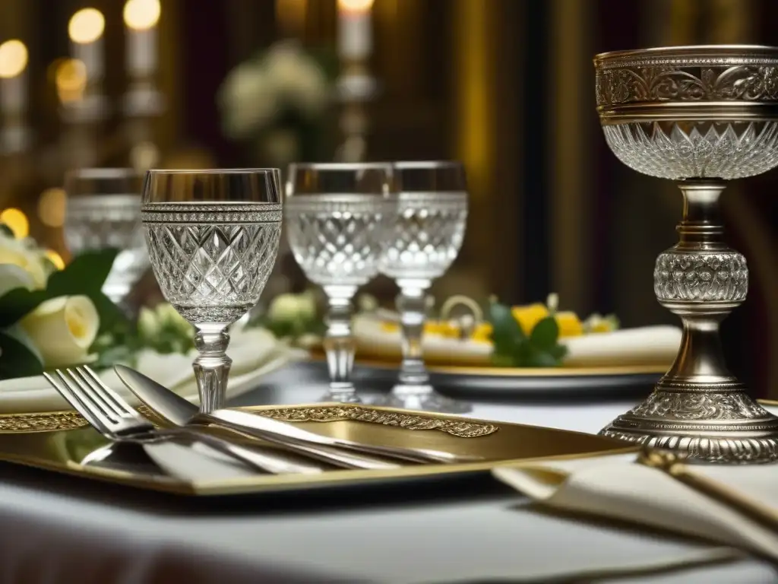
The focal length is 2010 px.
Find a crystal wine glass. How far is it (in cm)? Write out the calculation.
Pixel: (424, 264)
Edges: (415, 409), (431, 163)
Size in pixels = √((431 - 415)² + (409 - 163)²) = 247 px
Real size ≈ 14.0 cm
Distance = focal length × real size / size in pixels = 2010 × 14.0 / 247 = 113.9 cm
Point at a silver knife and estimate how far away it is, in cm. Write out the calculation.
Pixel: (193, 414)
Edges: (116, 372), (396, 468)
Size in pixels = √((396 - 116)² + (468 - 372)²) = 296 px
Real size ≈ 13.1 cm
Distance = focal length × real size / size in pixels = 2010 × 13.1 / 296 = 89.0 cm
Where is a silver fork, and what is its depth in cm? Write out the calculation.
Pixel: (143, 431)
Edges: (43, 376), (321, 471)
Size in pixels = √((321 - 43)² + (471 - 376)²) = 294 px
Real size ≈ 12.3 cm
Distance = focal length × real size / size in pixels = 2010 × 12.3 / 294 = 84.1 cm
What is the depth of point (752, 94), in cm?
91.3
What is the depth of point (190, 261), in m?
0.908
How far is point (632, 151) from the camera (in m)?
0.947
